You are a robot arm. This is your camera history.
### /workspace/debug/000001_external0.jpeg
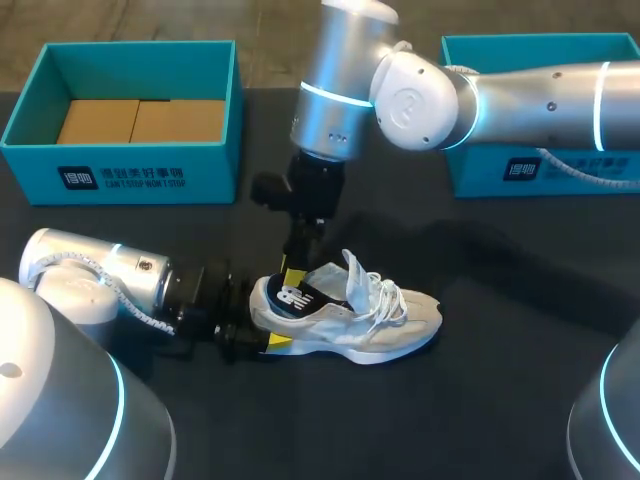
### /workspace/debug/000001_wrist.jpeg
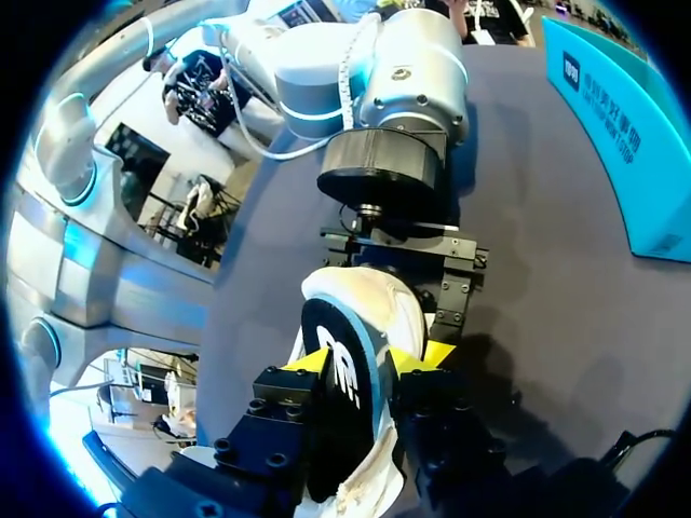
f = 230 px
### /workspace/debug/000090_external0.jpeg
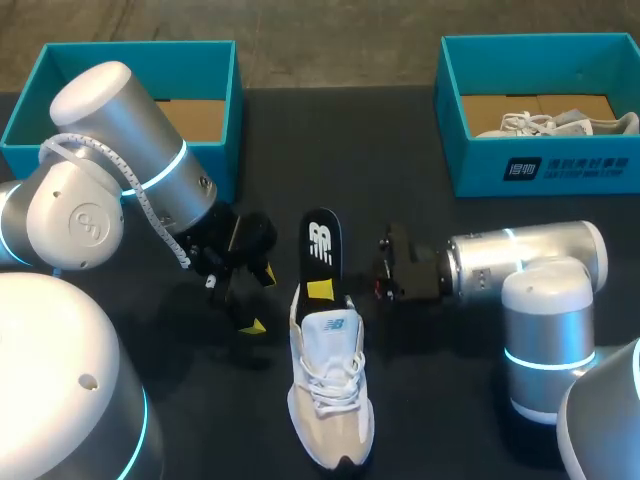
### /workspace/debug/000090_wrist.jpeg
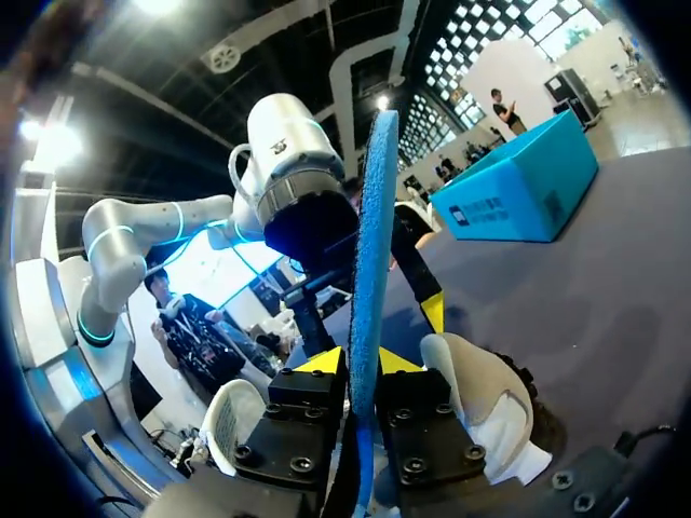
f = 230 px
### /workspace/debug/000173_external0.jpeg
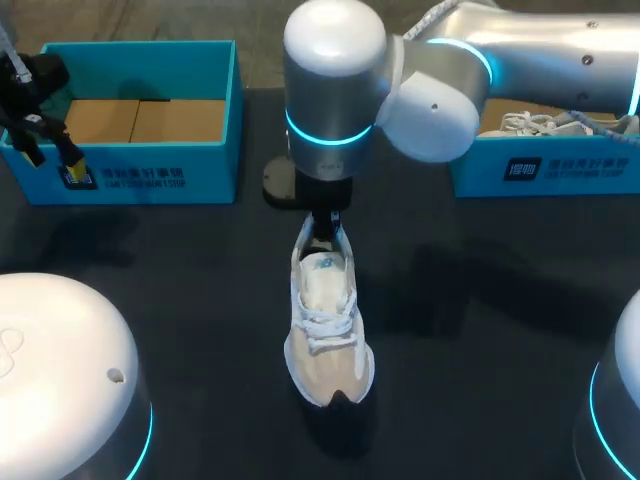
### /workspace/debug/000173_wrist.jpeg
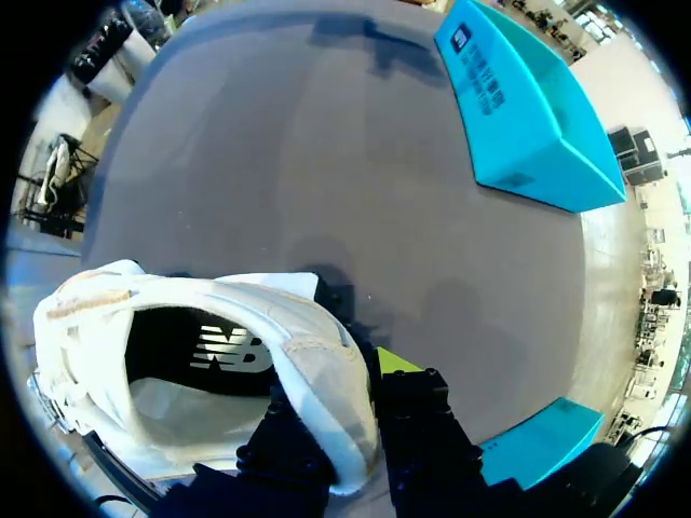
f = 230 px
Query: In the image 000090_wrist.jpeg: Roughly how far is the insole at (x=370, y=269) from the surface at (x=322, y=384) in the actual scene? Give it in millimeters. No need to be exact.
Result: 47
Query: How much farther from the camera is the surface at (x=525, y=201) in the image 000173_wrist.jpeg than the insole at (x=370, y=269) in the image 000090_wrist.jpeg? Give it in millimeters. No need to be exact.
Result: 204
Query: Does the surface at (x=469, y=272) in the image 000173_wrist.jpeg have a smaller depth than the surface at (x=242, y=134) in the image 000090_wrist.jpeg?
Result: Yes
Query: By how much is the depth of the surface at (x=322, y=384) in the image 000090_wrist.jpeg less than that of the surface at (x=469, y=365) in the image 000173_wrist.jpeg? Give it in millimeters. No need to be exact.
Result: 172
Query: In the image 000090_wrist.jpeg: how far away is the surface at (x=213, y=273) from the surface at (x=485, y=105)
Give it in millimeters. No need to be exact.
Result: 6745
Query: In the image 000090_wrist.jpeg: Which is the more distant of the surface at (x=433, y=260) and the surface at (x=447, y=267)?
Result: surface at (x=433, y=260)
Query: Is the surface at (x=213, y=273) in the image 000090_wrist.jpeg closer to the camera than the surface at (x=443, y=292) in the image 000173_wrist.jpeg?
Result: No
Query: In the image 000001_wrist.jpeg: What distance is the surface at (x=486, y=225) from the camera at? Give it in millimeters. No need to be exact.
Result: 196
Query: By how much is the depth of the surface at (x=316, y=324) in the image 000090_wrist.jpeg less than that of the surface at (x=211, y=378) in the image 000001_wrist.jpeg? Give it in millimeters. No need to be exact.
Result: 112
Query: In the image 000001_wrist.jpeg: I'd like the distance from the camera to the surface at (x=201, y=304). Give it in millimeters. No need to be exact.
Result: 602
